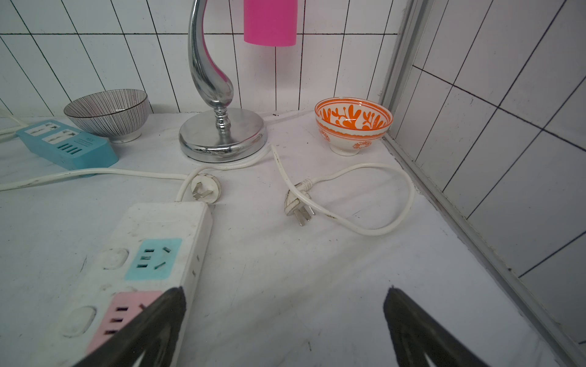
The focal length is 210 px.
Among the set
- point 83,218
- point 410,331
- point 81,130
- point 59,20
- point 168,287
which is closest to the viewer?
point 410,331

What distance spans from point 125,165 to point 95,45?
0.772 feet

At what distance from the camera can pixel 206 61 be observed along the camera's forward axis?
0.922 feet

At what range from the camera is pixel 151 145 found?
0.353 m

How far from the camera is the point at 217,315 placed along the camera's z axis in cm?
16.6

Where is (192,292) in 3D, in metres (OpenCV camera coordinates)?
(-0.076, 0.083, 0.167)

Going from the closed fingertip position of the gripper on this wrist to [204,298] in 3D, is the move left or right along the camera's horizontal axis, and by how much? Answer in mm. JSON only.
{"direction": "left", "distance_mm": 70}

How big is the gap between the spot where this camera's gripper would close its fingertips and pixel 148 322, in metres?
0.054

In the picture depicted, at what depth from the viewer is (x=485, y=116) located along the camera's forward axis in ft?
0.842

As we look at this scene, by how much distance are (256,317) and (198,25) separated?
0.315 meters

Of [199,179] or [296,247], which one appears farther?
[199,179]

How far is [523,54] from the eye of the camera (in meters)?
0.215

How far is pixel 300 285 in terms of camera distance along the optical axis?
184 mm

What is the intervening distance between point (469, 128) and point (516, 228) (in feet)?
0.416

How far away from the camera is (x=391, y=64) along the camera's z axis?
1.337 ft

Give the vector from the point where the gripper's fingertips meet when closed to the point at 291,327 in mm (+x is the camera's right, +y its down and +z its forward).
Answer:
(5, 55, 65)

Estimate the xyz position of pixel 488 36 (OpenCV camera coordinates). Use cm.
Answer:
(24.9, -16.7, 24.9)

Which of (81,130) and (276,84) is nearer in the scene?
(81,130)

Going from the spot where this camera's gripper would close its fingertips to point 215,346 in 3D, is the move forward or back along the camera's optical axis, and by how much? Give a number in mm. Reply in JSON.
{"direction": "forward", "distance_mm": 56}

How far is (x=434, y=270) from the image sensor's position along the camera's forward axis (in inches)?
7.72

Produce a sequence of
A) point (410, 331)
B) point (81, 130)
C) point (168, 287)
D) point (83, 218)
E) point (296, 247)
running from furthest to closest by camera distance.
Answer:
point (81, 130), point (83, 218), point (296, 247), point (168, 287), point (410, 331)

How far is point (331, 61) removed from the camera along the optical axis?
0.404 m

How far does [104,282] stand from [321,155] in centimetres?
28.9

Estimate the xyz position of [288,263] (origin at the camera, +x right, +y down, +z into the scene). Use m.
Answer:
(0.003, 0.073, 0.199)

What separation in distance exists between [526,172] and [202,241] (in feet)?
1.118

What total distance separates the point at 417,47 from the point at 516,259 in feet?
1.110

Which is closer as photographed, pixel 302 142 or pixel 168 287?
pixel 168 287
